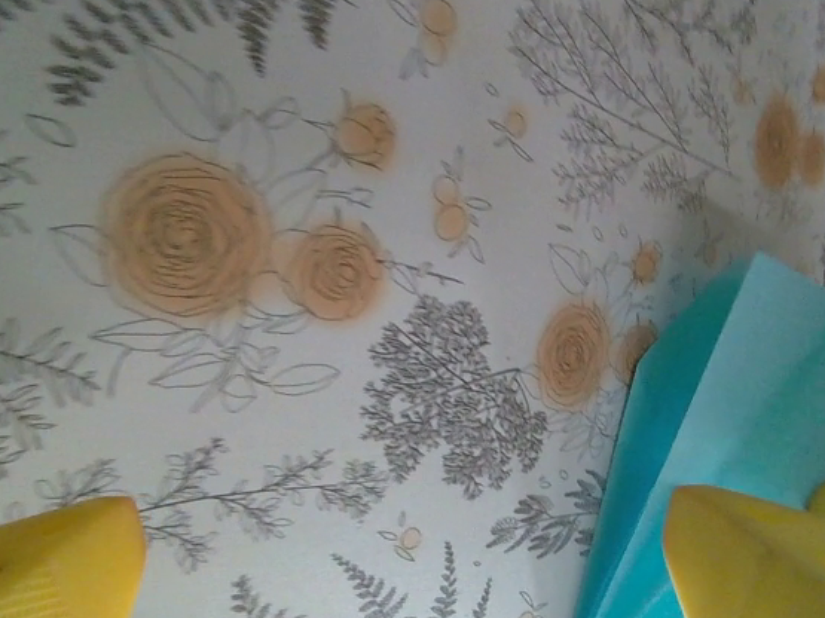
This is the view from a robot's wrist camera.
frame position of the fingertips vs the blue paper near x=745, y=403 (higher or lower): lower
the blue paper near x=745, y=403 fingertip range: 18.7 centimetres
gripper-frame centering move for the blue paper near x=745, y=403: 13.5 centimetres to the right and 5.9 centimetres down
